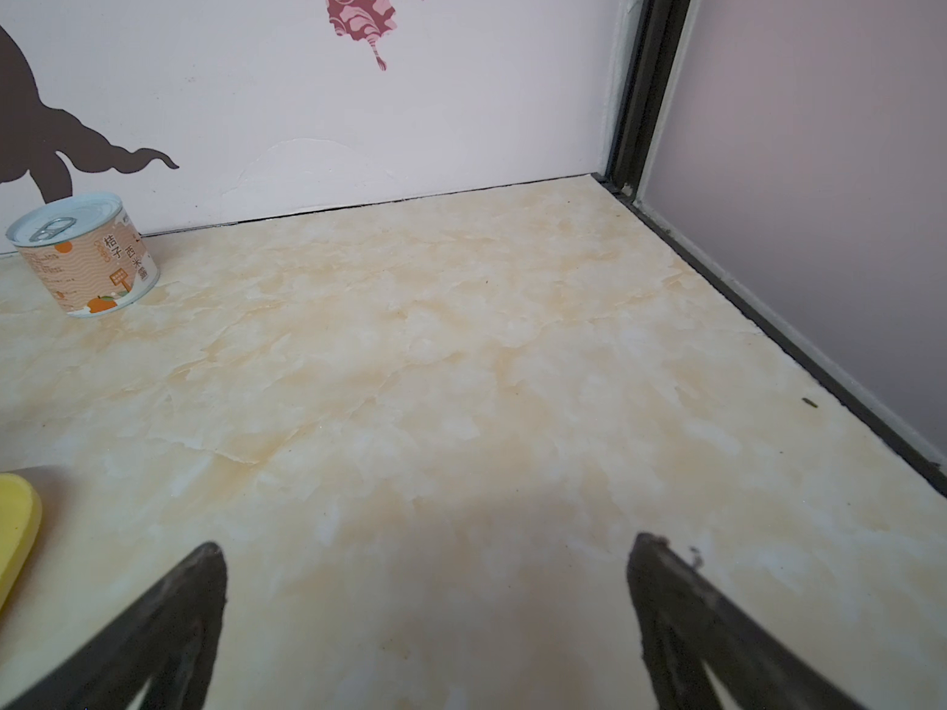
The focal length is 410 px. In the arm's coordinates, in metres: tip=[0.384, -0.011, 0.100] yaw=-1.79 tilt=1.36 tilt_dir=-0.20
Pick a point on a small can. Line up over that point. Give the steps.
Small can: at (84, 258)
Going straight down, the gripper lands at: (439, 672)
Gap right in the image ≈ -0.247 m
Gap up in the image ≈ 0.221 m
Image right, in the arm's axes = (cos(yaw), sin(yaw)) = (cos(-1.79), sin(-1.79)) = (-0.217, -0.976)
Image up, in the arm's axes = (-sin(yaw), cos(yaw)) = (0.976, -0.217)
Move = gap right × image right + gap up × image up = -0.247 × (-0.217, -0.976) + 0.221 × (0.976, -0.217) = (0.269, 0.193) m
Goal = tip + move = (0.384, -0.011) + (0.269, 0.193) = (0.653, 0.182) m
Distance to move = √(0.269² + 0.193²) = 0.331 m
Lined up to begin with (within 0.02 m)? 0.331 ≥ 0.02, so no
